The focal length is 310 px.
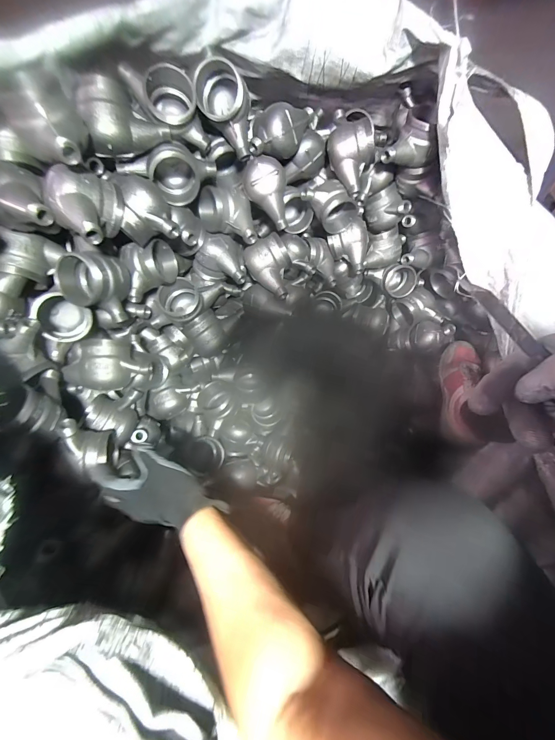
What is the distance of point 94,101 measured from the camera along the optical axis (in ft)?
1.389

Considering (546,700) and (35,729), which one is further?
(35,729)

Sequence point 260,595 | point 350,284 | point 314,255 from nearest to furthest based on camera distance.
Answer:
point 260,595 → point 314,255 → point 350,284

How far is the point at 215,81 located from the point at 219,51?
0.111m

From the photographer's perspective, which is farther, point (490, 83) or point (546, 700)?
point (490, 83)

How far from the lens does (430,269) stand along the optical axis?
781 mm

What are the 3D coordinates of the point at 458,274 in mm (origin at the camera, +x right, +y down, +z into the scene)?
(421, -223, 713)

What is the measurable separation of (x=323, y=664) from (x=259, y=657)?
0.152ft

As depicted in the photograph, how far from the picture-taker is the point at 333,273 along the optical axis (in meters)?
0.739

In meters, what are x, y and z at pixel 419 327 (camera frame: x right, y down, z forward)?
(0.351, -0.105, 0.758)

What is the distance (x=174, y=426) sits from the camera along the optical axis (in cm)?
69.7

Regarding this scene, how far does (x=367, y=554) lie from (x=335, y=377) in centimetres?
55.1

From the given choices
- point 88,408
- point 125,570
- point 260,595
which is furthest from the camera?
point 88,408

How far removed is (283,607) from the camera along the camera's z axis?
0.828 feet

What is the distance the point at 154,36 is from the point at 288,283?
45.2cm

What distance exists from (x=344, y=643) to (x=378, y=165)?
2.604 ft

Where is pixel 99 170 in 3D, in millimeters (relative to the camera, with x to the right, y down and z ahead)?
(-276, -309, 474)

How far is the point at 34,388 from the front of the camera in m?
0.446

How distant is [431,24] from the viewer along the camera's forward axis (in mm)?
439

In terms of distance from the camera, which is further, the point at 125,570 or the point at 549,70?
the point at 549,70

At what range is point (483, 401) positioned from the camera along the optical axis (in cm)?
21.9

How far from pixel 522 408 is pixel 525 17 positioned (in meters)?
0.731

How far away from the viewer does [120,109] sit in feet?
1.431
